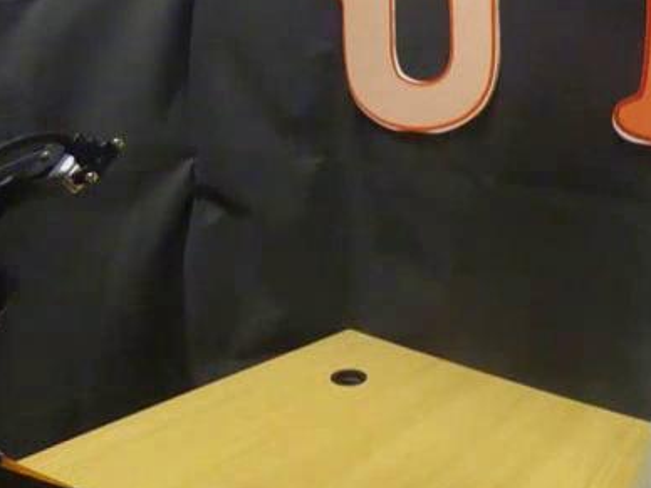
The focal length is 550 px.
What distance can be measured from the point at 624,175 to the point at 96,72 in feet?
2.533

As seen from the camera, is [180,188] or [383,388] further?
[180,188]

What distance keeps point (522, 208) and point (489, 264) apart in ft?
0.317

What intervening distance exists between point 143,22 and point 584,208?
0.753m

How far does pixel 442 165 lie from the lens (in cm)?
66.6

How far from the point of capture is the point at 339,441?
53.7 cm

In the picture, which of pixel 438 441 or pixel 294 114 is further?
pixel 294 114

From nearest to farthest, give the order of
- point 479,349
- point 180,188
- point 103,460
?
point 103,460 < point 479,349 < point 180,188

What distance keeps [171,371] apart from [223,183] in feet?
1.187

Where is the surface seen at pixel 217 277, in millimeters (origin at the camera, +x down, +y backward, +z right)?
(57, -886, -183)

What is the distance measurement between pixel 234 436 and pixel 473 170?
447mm

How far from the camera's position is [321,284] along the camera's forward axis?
2.874ft

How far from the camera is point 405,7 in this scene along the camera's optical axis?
25.41 inches

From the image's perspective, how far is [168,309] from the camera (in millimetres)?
877

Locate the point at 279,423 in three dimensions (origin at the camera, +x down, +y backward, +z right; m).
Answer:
(0.224, -0.581, -0.061)

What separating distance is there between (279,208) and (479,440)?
0.511 m

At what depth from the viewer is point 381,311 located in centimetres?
82.6

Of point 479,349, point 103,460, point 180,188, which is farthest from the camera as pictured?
point 180,188

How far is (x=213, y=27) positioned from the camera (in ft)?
2.722

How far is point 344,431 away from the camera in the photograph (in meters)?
0.557

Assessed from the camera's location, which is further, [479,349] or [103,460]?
[479,349]

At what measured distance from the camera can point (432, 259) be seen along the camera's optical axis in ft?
2.346

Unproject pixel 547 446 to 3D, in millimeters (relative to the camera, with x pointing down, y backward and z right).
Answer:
(240, -484, 224)
